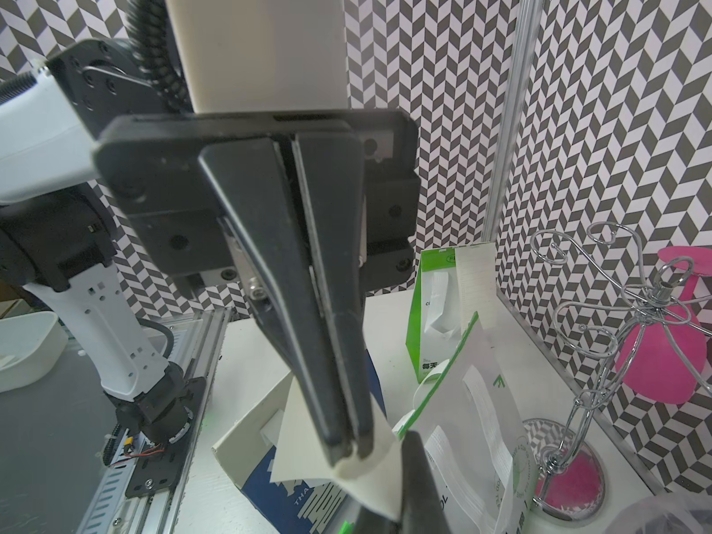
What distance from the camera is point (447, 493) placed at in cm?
28.8

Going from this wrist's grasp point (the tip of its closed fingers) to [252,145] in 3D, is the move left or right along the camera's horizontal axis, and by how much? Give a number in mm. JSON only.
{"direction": "left", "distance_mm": 39}

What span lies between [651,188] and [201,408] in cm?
81.2

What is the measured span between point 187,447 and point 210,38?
1.981 feet

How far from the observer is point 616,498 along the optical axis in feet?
1.349

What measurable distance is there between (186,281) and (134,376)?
425 mm

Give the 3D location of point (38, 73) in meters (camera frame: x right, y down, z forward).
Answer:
(-0.203, -0.116, 0.217)

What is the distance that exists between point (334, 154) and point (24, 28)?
0.730 m

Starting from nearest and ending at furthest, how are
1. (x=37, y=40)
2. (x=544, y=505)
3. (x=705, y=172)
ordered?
(x=705, y=172)
(x=544, y=505)
(x=37, y=40)

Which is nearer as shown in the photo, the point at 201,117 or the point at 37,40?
the point at 201,117

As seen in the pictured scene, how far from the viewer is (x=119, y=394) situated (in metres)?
0.451

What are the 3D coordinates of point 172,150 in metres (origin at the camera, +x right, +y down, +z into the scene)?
(-0.052, -0.031, 0.092)

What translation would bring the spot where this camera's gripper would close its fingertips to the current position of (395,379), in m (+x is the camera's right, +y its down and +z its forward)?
(0.077, 0.166, 0.516)

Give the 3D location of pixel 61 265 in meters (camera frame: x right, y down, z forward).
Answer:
(-0.310, 0.000, 0.345)

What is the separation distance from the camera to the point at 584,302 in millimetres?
506

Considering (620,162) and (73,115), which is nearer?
(73,115)

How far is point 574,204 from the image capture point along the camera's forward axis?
523 mm

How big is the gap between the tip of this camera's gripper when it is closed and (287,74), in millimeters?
114

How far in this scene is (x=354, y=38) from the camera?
0.566 metres

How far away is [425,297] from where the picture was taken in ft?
1.671

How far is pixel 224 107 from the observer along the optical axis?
0.101m

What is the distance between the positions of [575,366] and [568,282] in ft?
0.515

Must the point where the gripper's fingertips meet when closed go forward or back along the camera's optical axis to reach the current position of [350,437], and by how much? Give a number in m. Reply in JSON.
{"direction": "back", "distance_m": 0.029}

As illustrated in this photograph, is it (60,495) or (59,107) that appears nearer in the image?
(59,107)

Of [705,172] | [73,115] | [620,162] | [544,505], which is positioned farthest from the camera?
[620,162]

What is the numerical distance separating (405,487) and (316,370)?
0.033 m

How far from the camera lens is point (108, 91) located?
19.2 cm
